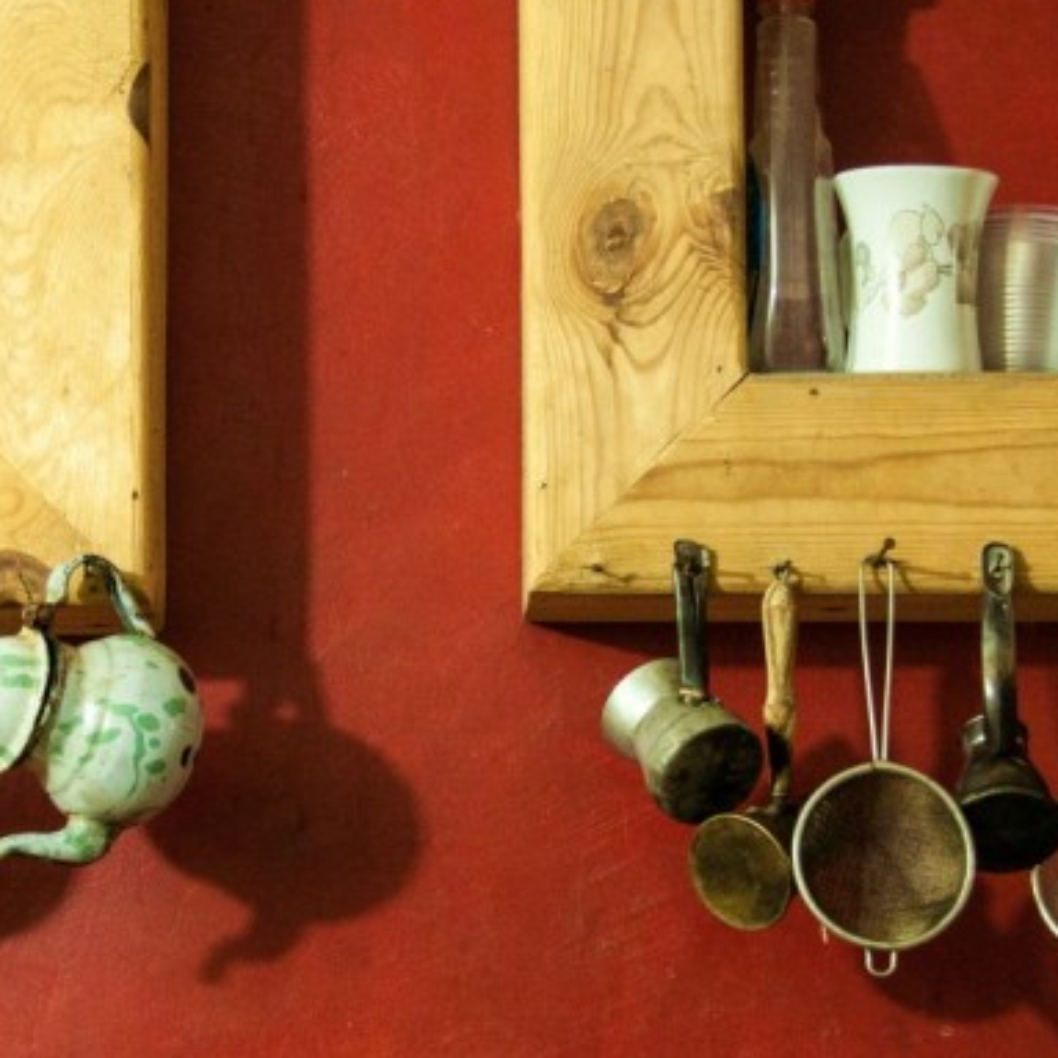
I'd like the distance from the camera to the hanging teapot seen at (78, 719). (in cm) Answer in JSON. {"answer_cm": 146.3}
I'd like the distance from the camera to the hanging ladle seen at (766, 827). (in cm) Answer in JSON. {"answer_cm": 149.8}
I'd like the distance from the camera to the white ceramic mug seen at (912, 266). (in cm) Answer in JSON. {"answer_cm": 152.9}
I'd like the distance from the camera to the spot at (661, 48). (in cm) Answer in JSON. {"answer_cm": 154.1}
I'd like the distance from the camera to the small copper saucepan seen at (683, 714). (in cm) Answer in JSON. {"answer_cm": 148.4}
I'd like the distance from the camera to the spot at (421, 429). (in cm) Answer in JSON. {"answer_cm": 160.7}
